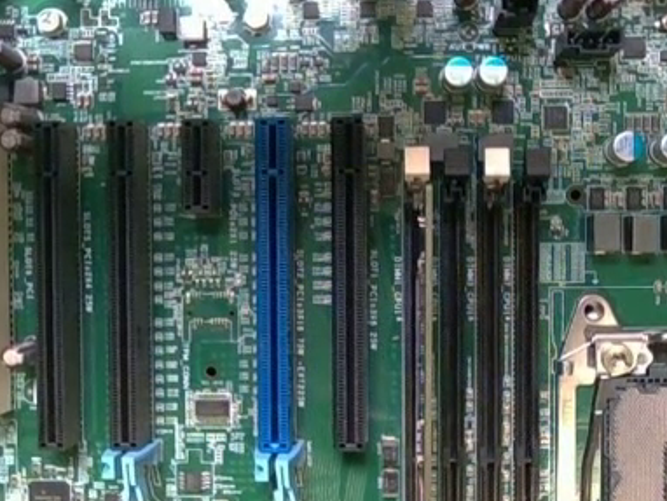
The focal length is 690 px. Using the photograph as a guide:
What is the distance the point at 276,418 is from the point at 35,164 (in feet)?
0.315

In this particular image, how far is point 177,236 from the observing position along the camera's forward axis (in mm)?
198

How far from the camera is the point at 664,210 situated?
0.612 ft

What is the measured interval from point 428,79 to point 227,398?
10.7 centimetres

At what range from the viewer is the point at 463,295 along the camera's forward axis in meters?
0.190

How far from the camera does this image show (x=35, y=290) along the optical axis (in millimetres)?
198

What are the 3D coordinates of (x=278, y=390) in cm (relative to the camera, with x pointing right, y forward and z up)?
(-1.5, 18.8, -3.8)

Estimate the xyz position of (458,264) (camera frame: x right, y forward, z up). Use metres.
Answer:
(0.035, 0.190, -0.004)

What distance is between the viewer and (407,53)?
19.3 centimetres

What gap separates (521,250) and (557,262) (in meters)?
0.011

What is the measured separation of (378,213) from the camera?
0.634 ft

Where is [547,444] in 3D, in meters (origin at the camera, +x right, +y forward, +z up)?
(0.060, 0.188, -0.054)

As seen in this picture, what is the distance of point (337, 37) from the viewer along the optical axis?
195 millimetres

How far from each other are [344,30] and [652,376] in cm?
12.9

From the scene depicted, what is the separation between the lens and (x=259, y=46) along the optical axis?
0.197 metres

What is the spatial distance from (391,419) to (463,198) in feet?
0.214

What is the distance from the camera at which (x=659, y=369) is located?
0.185 m
